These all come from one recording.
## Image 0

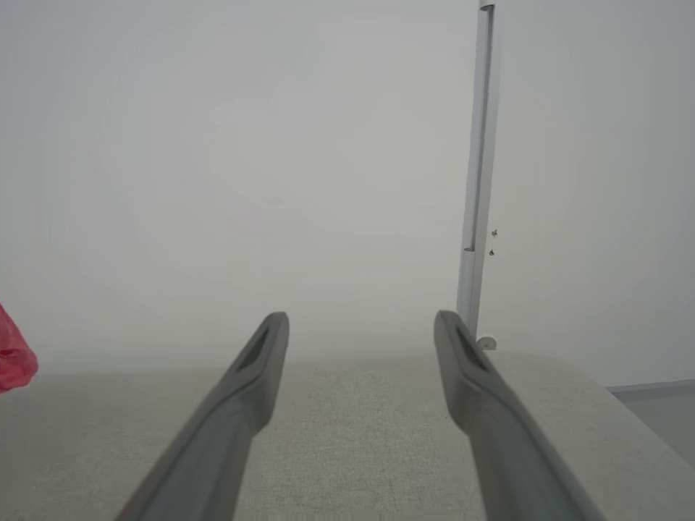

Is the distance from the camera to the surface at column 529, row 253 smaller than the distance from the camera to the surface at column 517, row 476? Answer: No.
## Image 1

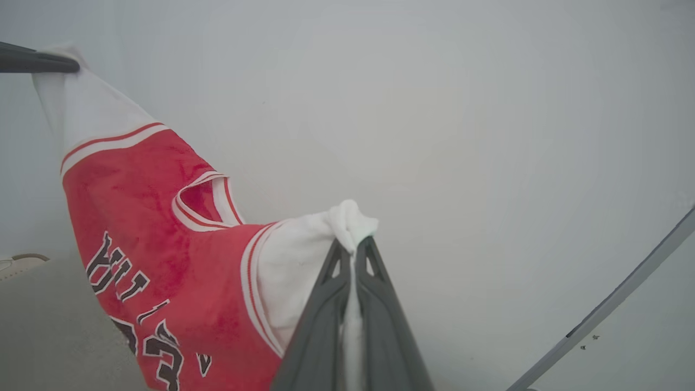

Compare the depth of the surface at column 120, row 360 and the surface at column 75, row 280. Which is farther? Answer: The surface at column 75, row 280.
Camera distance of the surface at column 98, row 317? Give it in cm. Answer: ~45.4 cm.
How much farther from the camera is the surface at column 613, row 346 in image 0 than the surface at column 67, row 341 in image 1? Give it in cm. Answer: 34.7 cm.
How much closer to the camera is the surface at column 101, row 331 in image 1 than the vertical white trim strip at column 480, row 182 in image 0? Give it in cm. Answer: 16.5 cm.
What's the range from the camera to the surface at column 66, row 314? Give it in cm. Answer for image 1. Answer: ~44.8 cm.
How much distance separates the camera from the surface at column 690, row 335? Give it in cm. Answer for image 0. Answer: ~77.2 cm.
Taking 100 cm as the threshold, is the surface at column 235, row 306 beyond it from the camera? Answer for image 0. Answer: No.
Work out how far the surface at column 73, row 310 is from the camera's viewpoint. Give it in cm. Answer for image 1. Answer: ~45.7 cm.
